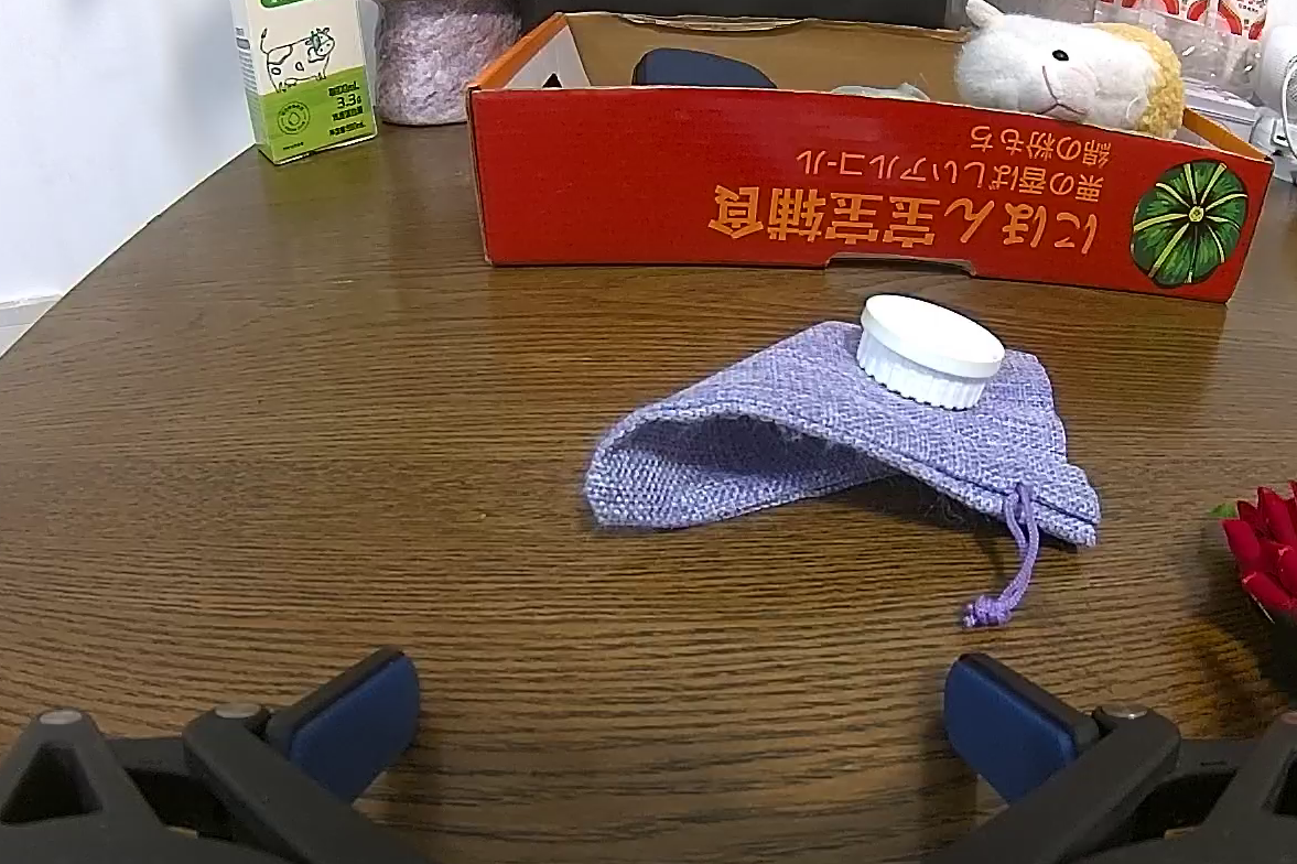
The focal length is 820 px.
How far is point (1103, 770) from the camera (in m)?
0.078
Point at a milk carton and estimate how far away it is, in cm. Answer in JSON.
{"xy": [293, 27], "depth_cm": 40.5}
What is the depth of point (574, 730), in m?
0.152
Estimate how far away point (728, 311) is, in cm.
28.1
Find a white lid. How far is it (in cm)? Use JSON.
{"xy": [929, 352], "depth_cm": 20.6}
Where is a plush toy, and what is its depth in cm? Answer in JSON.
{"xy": [1076, 65], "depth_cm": 25.5}
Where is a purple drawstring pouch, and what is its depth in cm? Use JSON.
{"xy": [833, 434], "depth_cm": 17.5}
